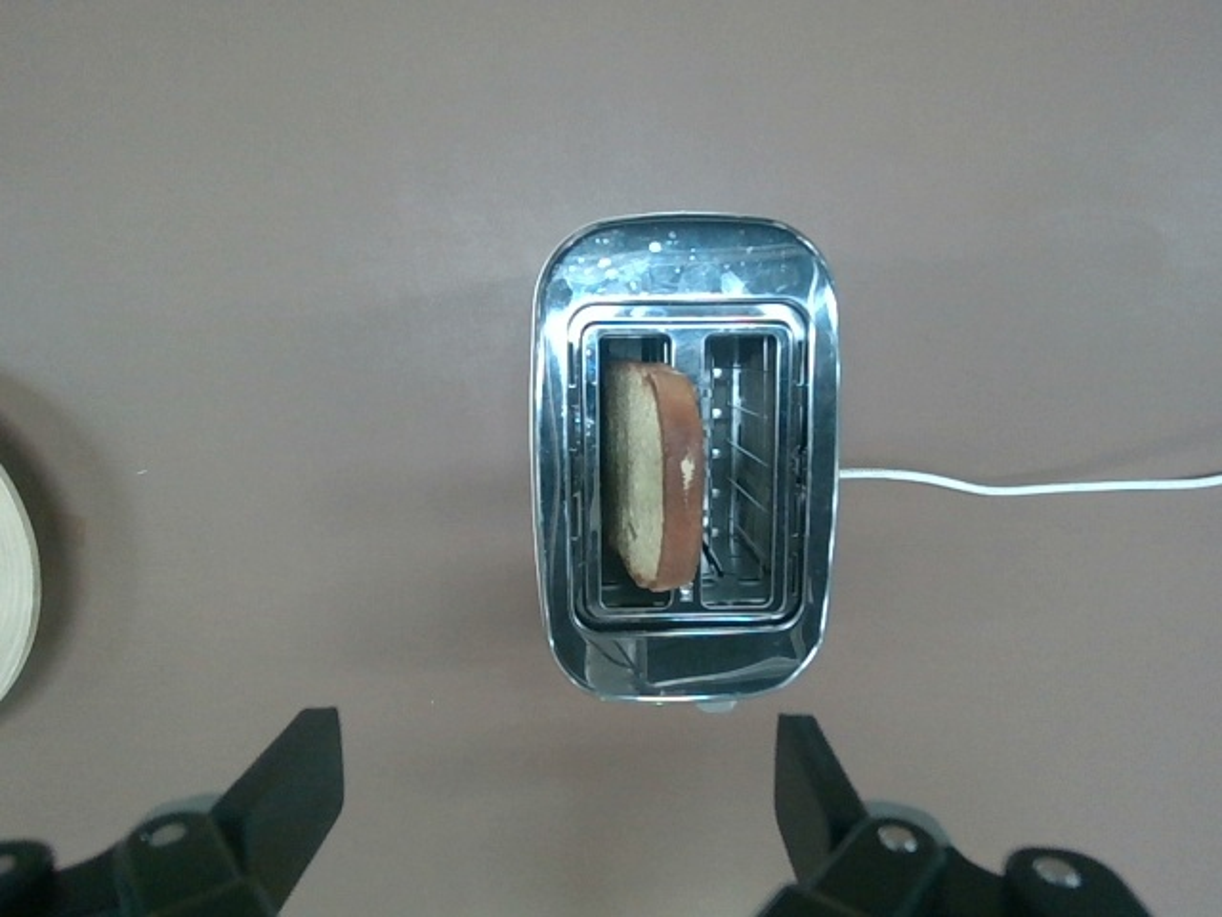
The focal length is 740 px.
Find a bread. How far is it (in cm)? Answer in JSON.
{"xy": [650, 476], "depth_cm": 33.4}
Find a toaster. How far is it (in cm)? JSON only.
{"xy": [810, 461], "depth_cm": 37.2}
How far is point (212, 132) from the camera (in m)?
0.511
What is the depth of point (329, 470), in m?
0.548
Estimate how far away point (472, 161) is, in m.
0.519
